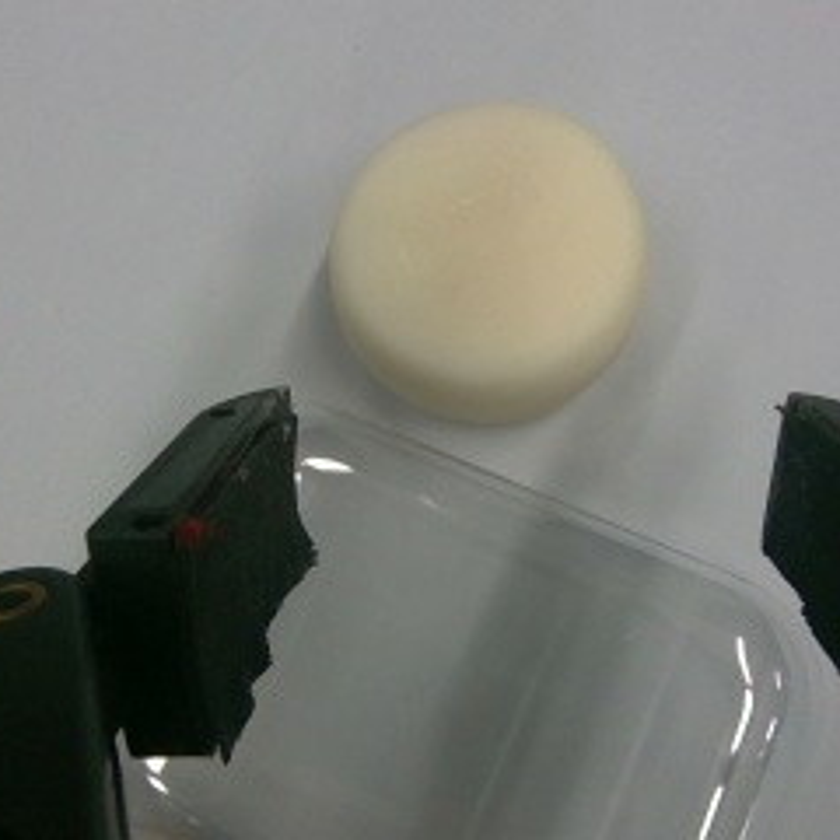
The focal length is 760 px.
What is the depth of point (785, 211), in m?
0.180
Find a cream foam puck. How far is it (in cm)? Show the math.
Pixel: (488, 264)
Opposite edges: (486, 106), (486, 425)
Size in the image = 425 - 106 = 319 px
Actual size ≈ 6.5 cm
Distance = focal length × actual size / size in the image = 760 × 6.5 / 319 = 15.5 cm
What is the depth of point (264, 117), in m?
0.203
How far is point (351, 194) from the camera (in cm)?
15.6
